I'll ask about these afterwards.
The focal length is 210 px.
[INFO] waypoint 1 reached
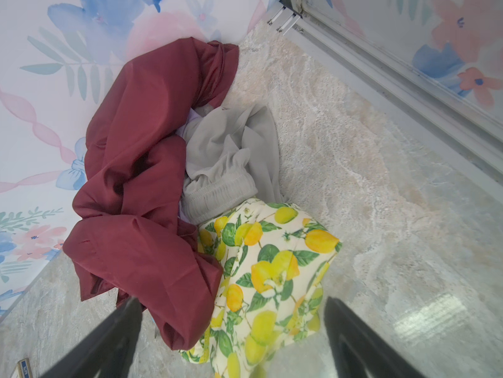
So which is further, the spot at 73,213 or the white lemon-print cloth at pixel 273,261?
spot at 73,213
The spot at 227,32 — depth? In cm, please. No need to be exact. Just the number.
39
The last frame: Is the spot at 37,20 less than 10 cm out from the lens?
No
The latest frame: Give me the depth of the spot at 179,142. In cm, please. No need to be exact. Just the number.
29
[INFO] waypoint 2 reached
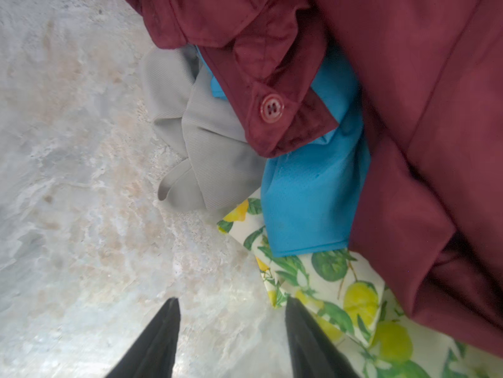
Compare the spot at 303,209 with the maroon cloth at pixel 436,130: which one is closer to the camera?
maroon cloth at pixel 436,130
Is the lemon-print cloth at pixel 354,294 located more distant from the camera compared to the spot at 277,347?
No
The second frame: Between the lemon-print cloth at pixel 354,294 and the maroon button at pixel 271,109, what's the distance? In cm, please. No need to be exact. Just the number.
10
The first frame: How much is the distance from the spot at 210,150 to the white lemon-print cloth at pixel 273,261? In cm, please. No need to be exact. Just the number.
19
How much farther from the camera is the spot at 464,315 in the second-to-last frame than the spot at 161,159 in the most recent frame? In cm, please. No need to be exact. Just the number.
5
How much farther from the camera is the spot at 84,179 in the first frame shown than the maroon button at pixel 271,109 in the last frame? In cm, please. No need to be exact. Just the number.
34
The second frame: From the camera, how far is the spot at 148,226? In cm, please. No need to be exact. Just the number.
15
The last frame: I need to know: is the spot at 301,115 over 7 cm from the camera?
Yes
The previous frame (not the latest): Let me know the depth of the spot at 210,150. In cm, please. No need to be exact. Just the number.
31
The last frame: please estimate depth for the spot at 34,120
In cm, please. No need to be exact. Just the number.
13
